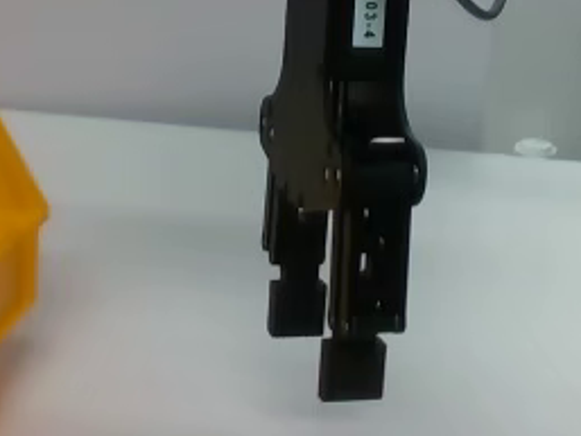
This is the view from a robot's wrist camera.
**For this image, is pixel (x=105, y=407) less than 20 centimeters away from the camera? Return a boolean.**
false

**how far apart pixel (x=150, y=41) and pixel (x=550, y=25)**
176.9 centimeters

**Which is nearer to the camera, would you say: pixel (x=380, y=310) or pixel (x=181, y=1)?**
pixel (x=380, y=310)

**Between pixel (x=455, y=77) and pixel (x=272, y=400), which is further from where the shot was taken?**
pixel (x=455, y=77)

